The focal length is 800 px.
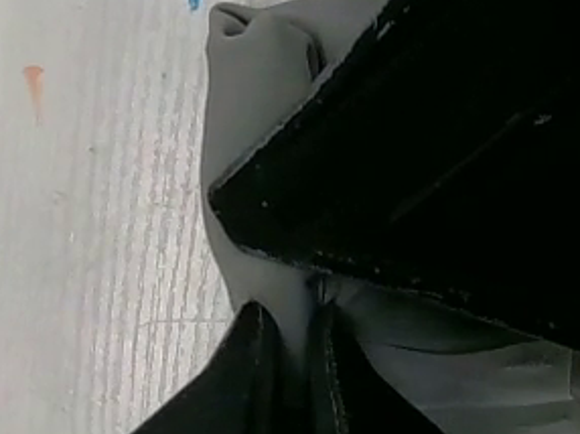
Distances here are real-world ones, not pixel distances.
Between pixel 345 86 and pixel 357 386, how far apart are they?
42 mm

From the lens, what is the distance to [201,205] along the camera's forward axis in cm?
15.5

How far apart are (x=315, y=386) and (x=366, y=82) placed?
0.141 feet

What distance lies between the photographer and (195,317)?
15.9cm

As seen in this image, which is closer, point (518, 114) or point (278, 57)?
point (518, 114)

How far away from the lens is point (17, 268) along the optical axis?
0.161 m

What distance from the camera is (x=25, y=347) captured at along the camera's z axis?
0.163 m

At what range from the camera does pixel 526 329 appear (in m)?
0.107

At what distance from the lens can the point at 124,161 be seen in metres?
0.156

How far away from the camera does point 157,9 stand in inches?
5.96

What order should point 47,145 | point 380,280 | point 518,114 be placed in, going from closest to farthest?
point 518,114, point 380,280, point 47,145

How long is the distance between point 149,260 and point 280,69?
0.047 m

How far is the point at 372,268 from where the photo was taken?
123 millimetres

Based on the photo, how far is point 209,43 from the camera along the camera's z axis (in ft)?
0.493

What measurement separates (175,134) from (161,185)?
10 millimetres

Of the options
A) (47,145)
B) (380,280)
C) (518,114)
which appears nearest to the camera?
(518,114)

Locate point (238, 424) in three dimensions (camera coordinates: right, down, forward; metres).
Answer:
(-0.006, 0.024, 0.093)

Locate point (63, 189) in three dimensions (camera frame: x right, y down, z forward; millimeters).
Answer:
(-45, -6, 158)

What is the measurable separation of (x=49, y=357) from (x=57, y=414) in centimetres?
1.2

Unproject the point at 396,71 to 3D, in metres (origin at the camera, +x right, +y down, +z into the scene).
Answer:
(0.015, -0.020, 0.109)

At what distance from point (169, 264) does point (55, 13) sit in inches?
2.11

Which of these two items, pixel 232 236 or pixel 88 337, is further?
pixel 88 337
